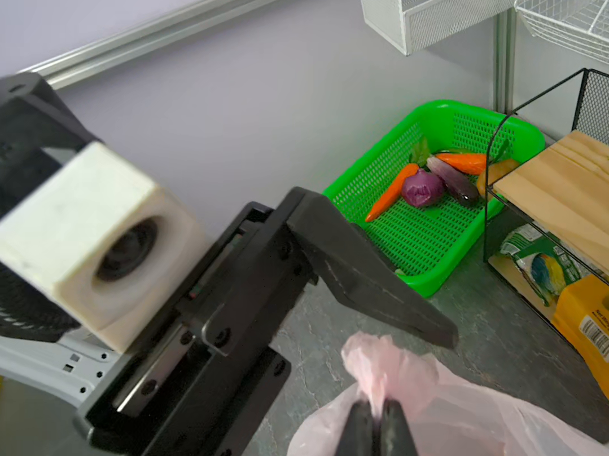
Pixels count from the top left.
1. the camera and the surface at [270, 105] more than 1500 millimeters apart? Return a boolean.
false
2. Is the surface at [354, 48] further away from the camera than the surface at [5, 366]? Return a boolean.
true
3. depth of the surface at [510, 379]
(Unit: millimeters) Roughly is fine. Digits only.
463
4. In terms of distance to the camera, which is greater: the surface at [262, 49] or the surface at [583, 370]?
surface at [262, 49]
